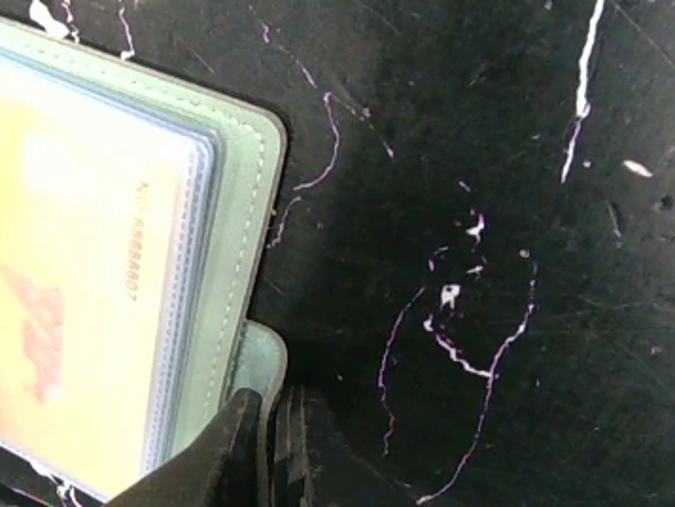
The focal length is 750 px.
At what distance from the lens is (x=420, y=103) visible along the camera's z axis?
118 millimetres

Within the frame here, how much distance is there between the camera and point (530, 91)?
112 millimetres

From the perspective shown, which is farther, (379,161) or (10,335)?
(10,335)

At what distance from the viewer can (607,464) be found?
0.135 meters

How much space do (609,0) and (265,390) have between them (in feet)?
0.293

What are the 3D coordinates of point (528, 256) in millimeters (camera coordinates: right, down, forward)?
(31, 1, 123)

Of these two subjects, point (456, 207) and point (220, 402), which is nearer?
point (456, 207)

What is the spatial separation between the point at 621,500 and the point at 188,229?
0.308ft

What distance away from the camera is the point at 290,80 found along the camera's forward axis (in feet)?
0.402

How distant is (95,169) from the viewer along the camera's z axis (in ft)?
0.425

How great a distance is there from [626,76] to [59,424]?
131 mm

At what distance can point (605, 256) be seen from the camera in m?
0.119

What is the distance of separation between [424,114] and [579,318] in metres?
0.043

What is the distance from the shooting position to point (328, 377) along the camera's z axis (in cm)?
14.5

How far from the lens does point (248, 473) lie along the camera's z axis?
119 mm

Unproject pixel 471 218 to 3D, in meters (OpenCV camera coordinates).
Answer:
(0.022, -0.005, 0.123)

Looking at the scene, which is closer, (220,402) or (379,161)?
(379,161)

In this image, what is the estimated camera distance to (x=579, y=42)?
108 millimetres

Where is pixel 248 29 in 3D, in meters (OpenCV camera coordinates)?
(-0.014, -0.035, 0.121)

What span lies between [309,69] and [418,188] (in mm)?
26

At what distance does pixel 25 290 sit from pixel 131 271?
1.04 inches
